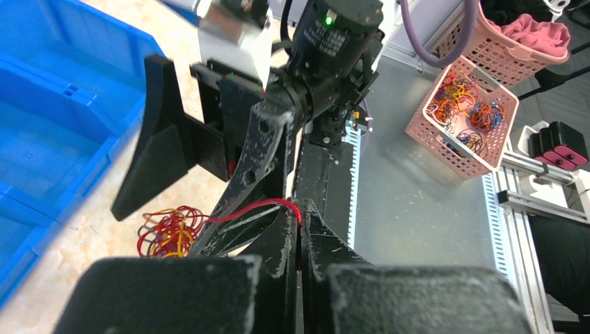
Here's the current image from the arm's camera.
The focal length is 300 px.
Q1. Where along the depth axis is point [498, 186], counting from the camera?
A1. about 752 mm

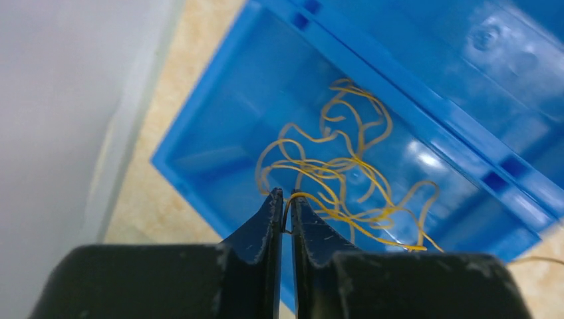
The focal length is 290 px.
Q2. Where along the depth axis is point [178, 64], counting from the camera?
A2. about 332 mm

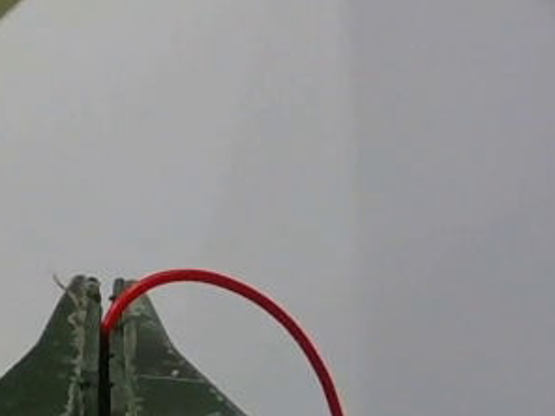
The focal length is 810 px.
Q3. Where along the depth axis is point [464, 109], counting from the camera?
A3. about 943 mm

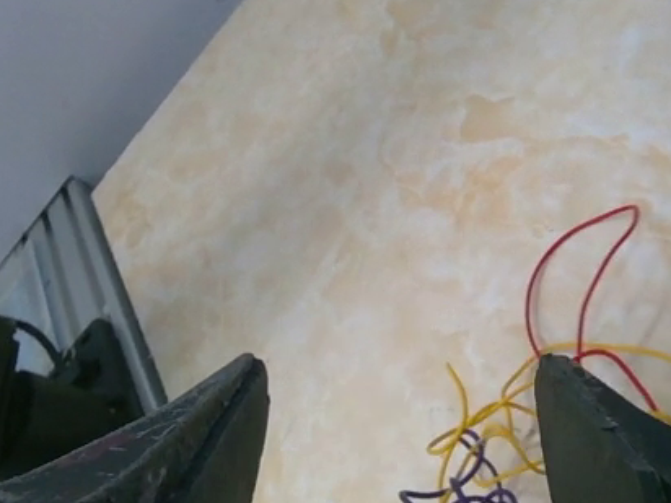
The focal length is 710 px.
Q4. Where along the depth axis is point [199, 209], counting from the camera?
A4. about 509 mm

